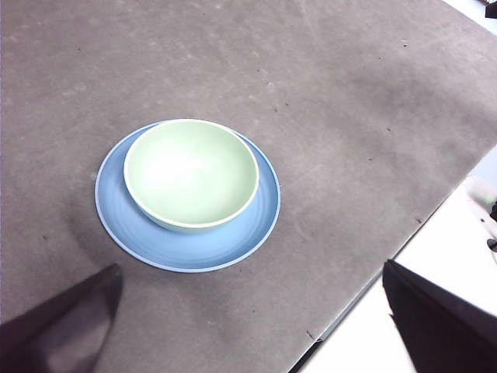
1. Does steering the gripper right carry it toward the green bowl at [190, 172]?
(A) No (B) Yes
(A) No
2. Using the wrist camera's axes, express the position of the green bowl at [190, 172] relative to the blue plate at [248, 224] as left/right, up/down and forward/back distances.
(A) 0.071 m to the left, 0.060 m down, 0.031 m forward (B) 0.071 m to the right, 0.060 m up, 0.031 m forward (C) 0.071 m to the left, 0.060 m up, 0.031 m forward (D) 0.071 m to the right, 0.060 m down, 0.031 m forward
(C) 0.071 m to the left, 0.060 m up, 0.031 m forward
